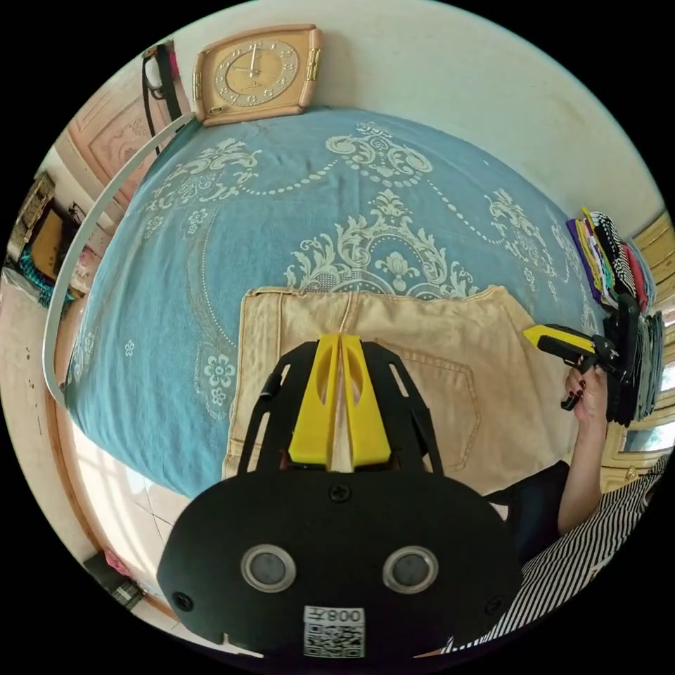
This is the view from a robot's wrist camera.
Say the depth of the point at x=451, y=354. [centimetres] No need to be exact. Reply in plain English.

Seen from the camera, the point at x=451, y=354 lies at a depth of 28 cm.

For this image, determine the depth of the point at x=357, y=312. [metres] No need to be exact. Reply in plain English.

The range from the camera to the point at x=357, y=312 is 0.27 m.

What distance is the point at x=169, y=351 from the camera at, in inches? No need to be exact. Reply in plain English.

The point at x=169, y=351 has a depth from the camera of 10 in.

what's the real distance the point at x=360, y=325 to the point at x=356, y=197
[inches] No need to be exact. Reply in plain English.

Taking depth into account, the point at x=360, y=325 and the point at x=356, y=197 are 11 in apart.

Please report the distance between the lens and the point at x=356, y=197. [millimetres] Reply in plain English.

From the lens, the point at x=356, y=197 is about 343 mm away.

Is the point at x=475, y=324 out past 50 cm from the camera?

No.

